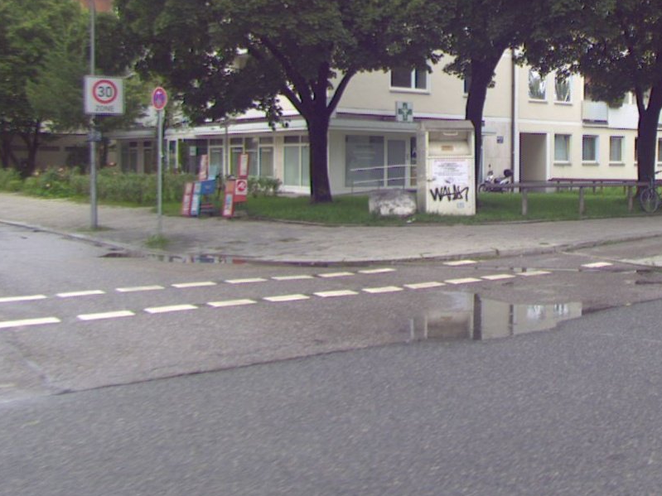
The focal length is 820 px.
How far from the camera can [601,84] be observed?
2796cm

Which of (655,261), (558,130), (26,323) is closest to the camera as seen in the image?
(26,323)

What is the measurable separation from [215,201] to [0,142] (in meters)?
31.1

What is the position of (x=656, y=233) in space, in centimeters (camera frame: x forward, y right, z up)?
(1597, 659, 26)

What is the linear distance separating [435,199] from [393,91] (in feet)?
53.5

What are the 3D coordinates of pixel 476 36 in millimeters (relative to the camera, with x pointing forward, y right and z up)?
(17918, 3260, 4542)

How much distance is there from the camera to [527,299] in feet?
31.6

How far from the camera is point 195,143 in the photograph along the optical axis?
45416mm

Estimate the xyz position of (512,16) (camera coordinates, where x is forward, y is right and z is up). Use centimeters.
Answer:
(1693, 388, 474)

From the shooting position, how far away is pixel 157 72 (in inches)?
937

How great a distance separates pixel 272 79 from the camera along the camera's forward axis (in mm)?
23270

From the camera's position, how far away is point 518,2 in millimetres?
16722

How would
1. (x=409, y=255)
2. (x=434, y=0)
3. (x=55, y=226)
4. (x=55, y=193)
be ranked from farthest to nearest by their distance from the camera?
(x=55, y=193), (x=55, y=226), (x=434, y=0), (x=409, y=255)

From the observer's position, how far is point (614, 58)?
24620mm

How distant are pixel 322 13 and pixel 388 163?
690 inches

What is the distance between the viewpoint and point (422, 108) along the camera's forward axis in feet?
114

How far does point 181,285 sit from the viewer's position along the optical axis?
10.9 meters

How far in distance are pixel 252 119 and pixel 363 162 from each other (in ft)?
22.7

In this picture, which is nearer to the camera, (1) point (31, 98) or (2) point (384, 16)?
(2) point (384, 16)

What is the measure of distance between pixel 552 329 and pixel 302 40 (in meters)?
27.5

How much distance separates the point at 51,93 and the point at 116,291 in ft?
104

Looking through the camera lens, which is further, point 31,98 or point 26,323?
point 31,98
